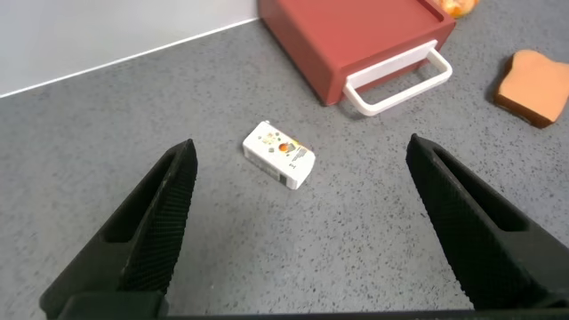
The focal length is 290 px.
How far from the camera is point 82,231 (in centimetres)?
32.9

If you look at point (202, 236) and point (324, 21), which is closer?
point (202, 236)

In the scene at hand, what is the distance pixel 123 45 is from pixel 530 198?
23.49 inches

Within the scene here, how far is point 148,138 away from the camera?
38.7 centimetres

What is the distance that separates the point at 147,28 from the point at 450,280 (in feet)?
1.70

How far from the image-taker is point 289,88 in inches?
16.77

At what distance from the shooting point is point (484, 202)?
8.5 centimetres

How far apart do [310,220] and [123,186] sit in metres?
0.23

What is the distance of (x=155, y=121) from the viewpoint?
1.309 feet

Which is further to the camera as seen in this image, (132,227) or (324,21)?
(324,21)

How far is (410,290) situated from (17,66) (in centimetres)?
57.6

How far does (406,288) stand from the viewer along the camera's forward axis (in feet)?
1.01

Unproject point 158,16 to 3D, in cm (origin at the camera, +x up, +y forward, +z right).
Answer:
(21.0, 42.0, -17.7)

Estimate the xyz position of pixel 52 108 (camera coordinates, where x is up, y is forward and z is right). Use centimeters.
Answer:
(7.3, 40.8, -32.5)

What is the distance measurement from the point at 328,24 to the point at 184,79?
0.732 feet

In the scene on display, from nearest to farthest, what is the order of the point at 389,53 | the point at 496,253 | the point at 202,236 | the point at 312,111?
the point at 496,253
the point at 202,236
the point at 389,53
the point at 312,111

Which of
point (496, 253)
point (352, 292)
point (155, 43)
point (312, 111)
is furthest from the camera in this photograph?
point (155, 43)

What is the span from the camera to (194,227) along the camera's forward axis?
333 mm

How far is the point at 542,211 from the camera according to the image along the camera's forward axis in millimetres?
346

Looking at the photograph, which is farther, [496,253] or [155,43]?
[155,43]

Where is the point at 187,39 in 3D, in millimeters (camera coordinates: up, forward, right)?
(196, 469, -150)

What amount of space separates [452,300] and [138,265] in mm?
341

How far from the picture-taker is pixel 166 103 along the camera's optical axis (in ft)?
1.35
